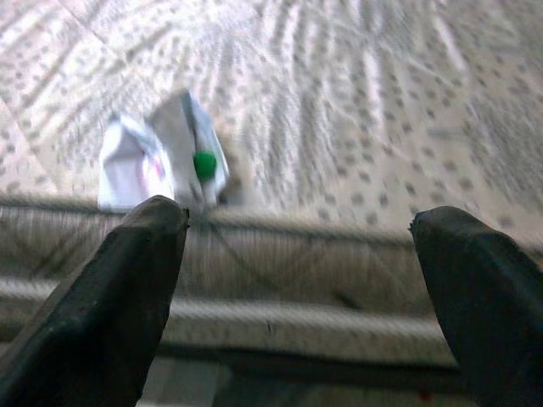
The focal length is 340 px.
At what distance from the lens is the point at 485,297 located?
0.07m

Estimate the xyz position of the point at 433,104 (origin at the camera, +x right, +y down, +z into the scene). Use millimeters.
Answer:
(132, -78, 280)

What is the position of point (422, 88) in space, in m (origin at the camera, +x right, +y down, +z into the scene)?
(0.128, -0.095, 0.293)

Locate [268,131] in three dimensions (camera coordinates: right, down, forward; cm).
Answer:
(-0.2, -5.3, 26.4)

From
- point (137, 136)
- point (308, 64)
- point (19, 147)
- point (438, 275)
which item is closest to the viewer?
point (438, 275)

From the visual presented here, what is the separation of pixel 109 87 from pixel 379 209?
0.24 m

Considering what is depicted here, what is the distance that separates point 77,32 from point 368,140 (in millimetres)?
312

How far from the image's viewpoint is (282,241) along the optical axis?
217mm

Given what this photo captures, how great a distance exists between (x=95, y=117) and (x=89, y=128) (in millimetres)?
13

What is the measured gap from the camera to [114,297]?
6.1 centimetres

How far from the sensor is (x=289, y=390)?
1.725ft

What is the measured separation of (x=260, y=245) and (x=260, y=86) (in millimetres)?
147

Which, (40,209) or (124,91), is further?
(124,91)

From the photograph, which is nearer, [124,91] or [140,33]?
[124,91]

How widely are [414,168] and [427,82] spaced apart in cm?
10.2

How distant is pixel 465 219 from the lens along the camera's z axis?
0.09 metres

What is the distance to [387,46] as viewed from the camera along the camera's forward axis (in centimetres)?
32.9

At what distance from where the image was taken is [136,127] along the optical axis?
0.695 feet

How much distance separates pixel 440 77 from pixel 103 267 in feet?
1.05

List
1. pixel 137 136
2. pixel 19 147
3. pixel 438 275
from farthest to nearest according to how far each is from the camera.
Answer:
pixel 19 147, pixel 137 136, pixel 438 275

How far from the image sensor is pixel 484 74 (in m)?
0.30

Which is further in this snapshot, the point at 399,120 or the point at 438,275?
the point at 399,120

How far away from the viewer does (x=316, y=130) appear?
0.26 meters
